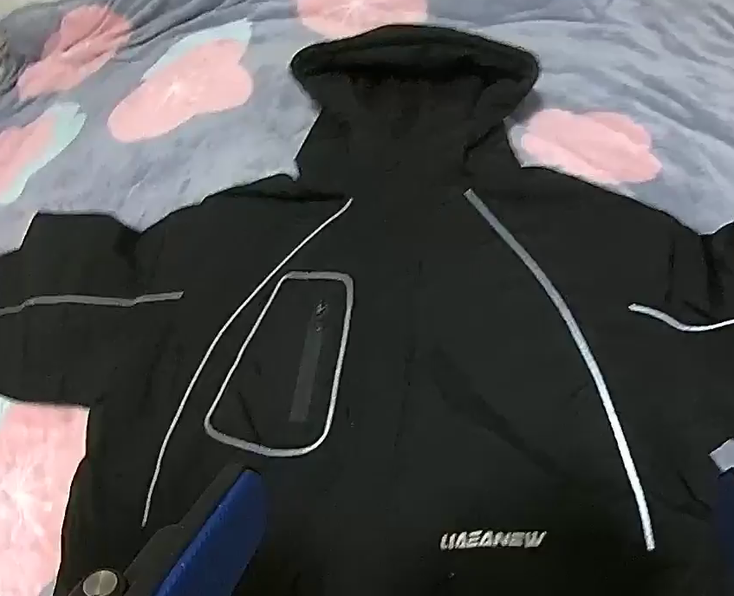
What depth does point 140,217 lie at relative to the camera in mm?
575

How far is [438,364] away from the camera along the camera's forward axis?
401mm

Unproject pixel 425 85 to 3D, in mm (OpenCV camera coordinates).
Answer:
(59, -244, 574)

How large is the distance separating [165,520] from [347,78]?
1.589 feet

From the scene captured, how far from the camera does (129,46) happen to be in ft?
2.720

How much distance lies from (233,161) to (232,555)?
555mm

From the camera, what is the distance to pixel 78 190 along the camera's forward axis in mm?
625

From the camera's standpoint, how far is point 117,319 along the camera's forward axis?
0.462 metres

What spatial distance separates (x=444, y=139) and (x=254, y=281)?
231mm

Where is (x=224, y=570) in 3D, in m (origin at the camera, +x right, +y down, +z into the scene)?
(-0.030, 0.051, 0.091)

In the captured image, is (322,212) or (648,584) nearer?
(648,584)

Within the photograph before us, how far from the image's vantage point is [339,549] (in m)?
0.334

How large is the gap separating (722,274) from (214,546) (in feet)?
1.407

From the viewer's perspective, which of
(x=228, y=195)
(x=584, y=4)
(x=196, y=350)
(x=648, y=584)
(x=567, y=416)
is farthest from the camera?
(x=584, y=4)

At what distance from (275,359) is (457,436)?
0.528ft

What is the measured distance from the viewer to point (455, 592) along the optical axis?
300mm

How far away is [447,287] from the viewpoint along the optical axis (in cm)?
43.6

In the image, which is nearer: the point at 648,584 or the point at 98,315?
the point at 648,584

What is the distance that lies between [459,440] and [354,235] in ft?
0.702

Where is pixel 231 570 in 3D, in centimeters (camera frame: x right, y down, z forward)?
(-3.0, 5.3, 9.4)

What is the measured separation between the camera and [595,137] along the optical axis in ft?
1.723

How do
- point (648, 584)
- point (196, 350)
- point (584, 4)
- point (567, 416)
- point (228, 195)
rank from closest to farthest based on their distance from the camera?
point (648, 584), point (567, 416), point (196, 350), point (228, 195), point (584, 4)

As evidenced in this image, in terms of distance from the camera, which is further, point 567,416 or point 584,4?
point 584,4
